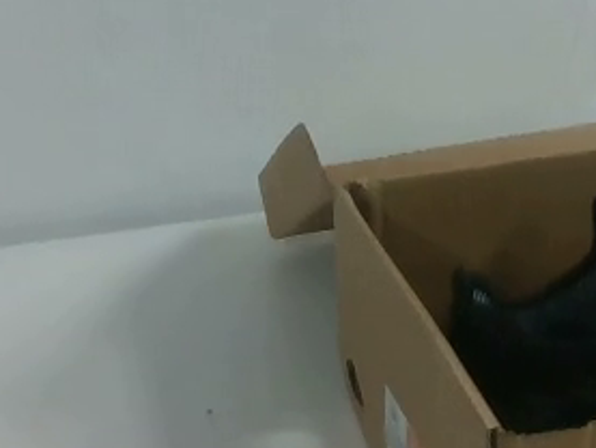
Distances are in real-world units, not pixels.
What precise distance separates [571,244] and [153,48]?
29.7 cm

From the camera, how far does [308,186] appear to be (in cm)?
68.3

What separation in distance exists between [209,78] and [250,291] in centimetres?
14.3

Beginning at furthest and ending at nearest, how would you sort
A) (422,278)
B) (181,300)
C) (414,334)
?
1. (181,300)
2. (422,278)
3. (414,334)

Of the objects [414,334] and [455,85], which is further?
[455,85]

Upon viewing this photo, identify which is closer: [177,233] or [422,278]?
[422,278]

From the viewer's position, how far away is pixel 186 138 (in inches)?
33.41

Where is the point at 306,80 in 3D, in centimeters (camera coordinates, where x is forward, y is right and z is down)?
(84.3, 0.6, -9.3)

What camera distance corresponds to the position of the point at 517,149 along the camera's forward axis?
2.783ft

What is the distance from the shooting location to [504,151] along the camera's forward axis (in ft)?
2.773

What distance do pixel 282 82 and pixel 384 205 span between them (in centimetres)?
23.4

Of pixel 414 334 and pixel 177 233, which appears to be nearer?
pixel 414 334

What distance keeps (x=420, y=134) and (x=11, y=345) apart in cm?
30.8

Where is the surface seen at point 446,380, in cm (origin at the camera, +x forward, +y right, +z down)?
(48.8, 5.5, 5.8)

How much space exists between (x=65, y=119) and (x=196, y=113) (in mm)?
83

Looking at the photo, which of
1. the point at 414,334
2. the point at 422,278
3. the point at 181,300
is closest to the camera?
the point at 414,334

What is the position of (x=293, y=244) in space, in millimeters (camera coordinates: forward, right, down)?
(840, -3, 13)

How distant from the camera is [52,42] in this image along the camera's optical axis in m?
0.796

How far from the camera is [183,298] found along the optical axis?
78.6 centimetres

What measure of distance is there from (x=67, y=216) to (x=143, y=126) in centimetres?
8.2

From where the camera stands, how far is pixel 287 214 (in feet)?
2.498

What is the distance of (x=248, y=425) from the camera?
26.38 inches

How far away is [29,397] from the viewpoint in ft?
2.304
